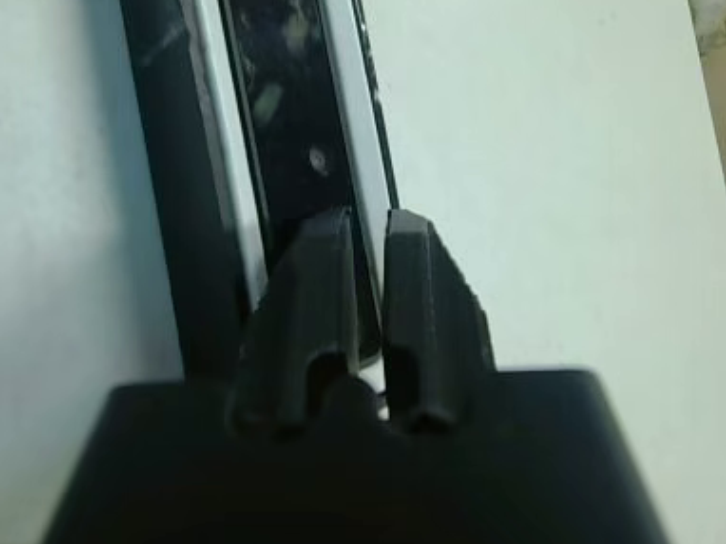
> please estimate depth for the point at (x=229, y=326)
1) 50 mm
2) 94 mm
2
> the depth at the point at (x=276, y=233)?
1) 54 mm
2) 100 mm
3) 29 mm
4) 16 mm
2
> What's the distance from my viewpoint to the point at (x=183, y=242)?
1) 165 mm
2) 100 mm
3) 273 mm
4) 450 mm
2
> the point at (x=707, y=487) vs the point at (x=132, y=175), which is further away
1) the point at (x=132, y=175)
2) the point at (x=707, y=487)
2
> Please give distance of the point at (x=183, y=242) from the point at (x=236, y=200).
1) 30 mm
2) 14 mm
2
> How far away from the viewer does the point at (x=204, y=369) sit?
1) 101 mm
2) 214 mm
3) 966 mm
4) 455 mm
1
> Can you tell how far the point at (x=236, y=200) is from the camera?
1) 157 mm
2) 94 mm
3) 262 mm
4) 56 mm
2
